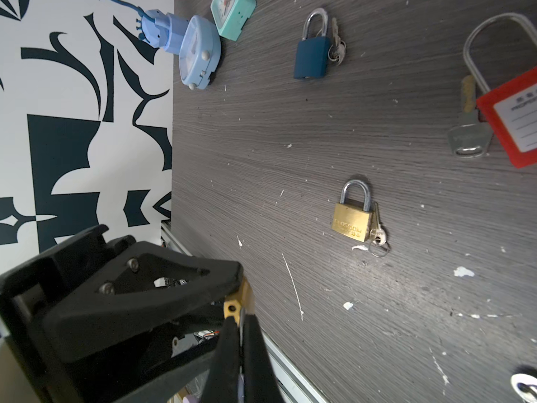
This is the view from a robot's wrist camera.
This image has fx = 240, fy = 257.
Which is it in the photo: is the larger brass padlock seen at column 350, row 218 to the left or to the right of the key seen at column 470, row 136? Left.
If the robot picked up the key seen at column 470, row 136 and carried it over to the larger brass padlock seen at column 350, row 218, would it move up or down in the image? Down.
